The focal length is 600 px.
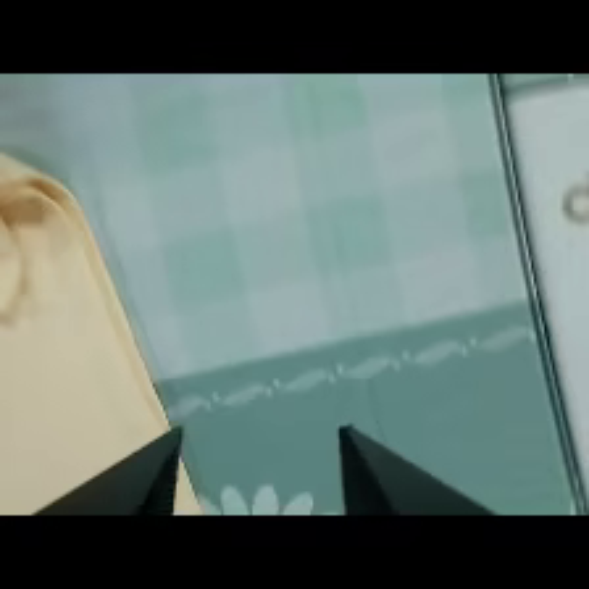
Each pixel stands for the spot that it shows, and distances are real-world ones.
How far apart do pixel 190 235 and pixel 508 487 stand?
0.745 ft

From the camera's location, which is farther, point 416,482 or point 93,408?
point 93,408

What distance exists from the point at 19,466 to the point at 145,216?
0.565 feet

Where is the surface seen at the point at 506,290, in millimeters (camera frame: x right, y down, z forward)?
(134, -20, 323)

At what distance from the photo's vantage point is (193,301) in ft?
1.129

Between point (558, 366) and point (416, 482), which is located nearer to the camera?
point (416, 482)

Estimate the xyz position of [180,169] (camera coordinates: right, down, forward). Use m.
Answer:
(-0.042, -0.088, 0.337)

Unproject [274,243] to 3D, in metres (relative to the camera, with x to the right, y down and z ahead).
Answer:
(0.011, -0.047, 0.334)

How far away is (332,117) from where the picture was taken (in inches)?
12.67

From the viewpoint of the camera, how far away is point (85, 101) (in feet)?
1.116

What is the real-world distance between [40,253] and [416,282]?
0.213 meters

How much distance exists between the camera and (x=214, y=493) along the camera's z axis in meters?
0.358

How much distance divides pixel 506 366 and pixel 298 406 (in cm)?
11.5

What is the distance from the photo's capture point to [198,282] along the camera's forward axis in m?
0.342

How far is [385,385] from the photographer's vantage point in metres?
0.337

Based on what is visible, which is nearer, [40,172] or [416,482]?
[416,482]

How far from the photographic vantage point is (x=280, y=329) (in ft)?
1.116

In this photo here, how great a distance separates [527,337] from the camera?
0.325 m

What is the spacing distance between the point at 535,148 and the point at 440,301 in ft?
0.298

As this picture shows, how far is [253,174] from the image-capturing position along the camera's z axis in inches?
13.04

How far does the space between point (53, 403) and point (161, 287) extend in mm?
98
